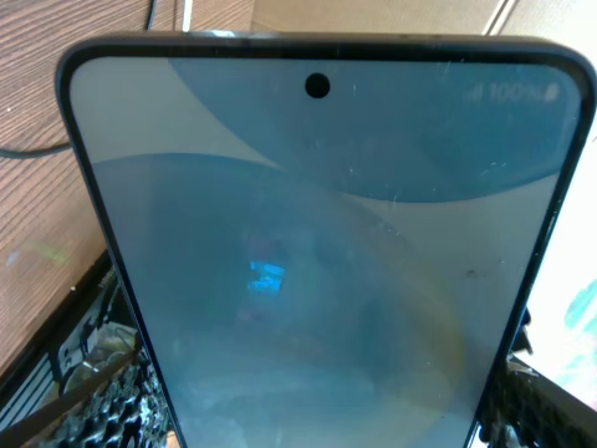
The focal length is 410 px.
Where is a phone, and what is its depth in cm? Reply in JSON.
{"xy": [328, 173], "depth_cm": 6.3}
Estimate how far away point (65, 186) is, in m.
0.340
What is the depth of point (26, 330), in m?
0.355
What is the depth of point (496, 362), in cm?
8.5
